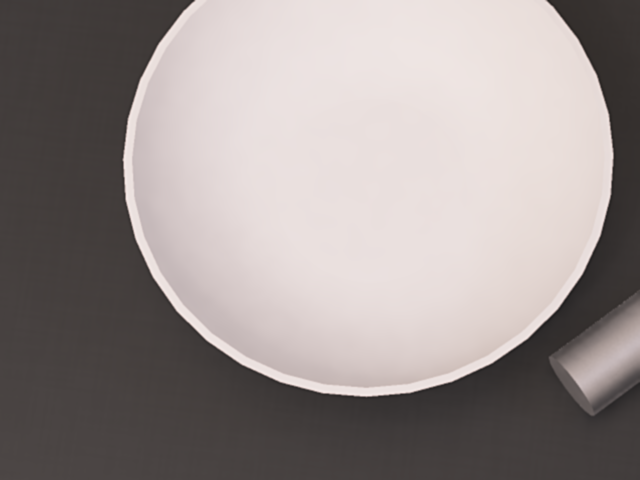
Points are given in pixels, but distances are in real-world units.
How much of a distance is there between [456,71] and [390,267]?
0.261ft

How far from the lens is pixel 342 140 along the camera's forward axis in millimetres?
1054

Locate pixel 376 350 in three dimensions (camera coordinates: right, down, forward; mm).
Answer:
(21, 40, 1019)

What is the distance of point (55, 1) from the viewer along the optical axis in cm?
108.0

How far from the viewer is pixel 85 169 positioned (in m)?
1.060

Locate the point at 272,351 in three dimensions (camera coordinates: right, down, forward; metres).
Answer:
(-0.017, 0.040, 1.010)

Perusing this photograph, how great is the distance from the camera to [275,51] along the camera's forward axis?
1054 mm

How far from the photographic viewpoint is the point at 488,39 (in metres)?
1.046

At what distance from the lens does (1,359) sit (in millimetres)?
1041

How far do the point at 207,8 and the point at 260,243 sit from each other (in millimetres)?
90

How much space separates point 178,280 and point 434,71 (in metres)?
0.131

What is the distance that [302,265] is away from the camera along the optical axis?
1.041 m

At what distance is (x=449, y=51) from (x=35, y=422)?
0.686 ft

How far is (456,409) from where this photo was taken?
1.027 meters

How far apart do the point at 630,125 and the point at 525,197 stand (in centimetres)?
5.2

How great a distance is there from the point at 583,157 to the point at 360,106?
0.301 feet

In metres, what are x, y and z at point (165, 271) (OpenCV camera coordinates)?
(-0.056, 0.011, 1.006)

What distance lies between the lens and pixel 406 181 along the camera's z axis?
3.437 ft
